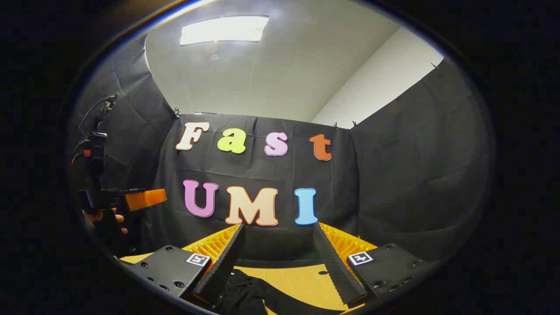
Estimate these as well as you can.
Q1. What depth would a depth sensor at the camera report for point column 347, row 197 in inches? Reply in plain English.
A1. Point column 347, row 197 is at a depth of 39.1 in.

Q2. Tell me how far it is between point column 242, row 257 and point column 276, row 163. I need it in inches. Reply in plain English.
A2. Point column 276, row 163 lies at a distance from point column 242, row 257 of about 32.2 in.

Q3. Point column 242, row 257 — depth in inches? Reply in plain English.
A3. In this image, the depth of point column 242, row 257 is roughly 31.3 in.

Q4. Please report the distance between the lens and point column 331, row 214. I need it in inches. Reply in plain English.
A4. The camera is separated from point column 331, row 214 by 37.3 in.

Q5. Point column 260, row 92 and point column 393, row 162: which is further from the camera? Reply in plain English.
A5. Of point column 260, row 92 and point column 393, row 162, the one with the larger depth is point column 260, row 92.

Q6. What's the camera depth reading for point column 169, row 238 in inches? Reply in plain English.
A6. By my estimate, point column 169, row 238 is 28.9 in from the camera.

